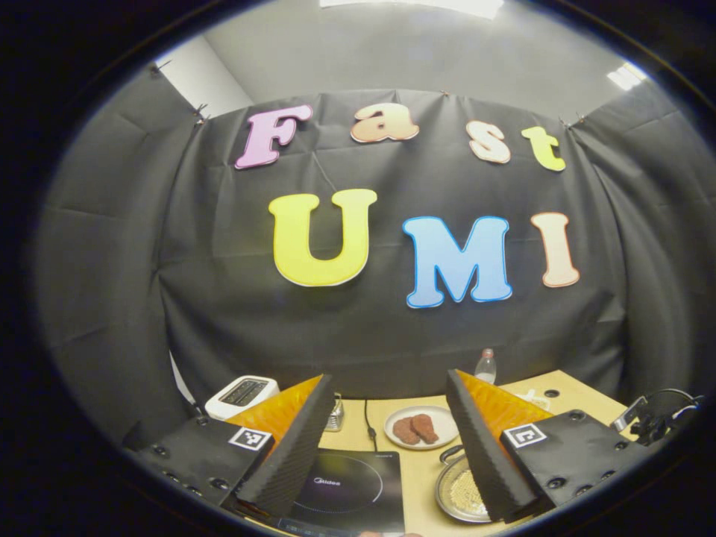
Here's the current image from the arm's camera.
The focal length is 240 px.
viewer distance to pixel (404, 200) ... 76.6 centimetres
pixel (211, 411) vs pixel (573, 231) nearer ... Pixel (211, 411)
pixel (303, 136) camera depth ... 84.0 centimetres
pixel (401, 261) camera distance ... 74.3 centimetres
